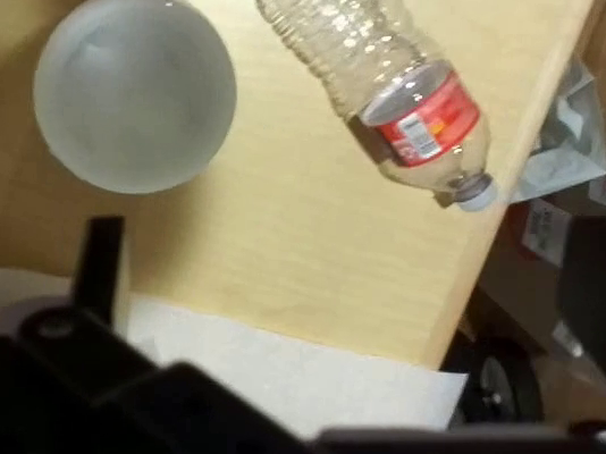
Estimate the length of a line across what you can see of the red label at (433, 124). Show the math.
Real size ≈ 6.0 cm
Edges: (395, 153), (470, 96)
Size in the image = √((470 − 395)² + (153 − 96)²) = 94 px
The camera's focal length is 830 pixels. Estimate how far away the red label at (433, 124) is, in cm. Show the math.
Distance = focal length × real size ÷ size in the image = 830 × 6.0 ÷ 94 = 53.0 cm
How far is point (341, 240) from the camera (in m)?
0.595
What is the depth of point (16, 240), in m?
0.575
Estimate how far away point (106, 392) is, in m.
0.098
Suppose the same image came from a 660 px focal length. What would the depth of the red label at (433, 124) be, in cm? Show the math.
Distance = focal length × real size ÷ size in the image = 660 × 6.0 ÷ 94 = 42.1 cm
